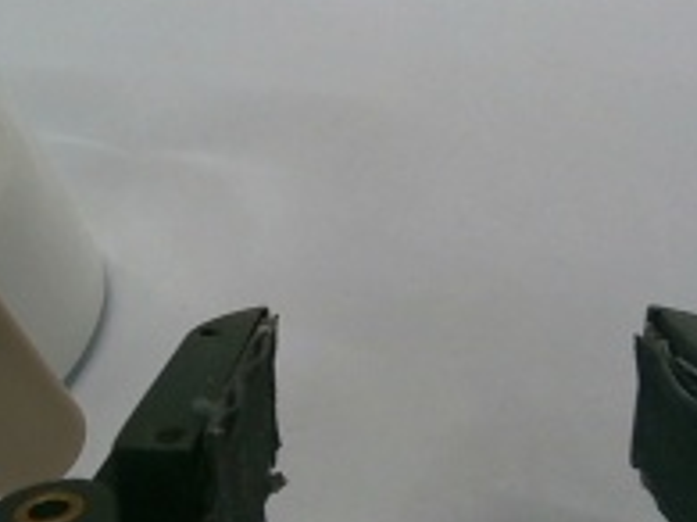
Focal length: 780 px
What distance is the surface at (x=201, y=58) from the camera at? 10.0 inches or so.
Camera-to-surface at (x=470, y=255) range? 6.8 inches from the camera.
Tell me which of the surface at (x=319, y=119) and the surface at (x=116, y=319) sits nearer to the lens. Looks like the surface at (x=116, y=319).
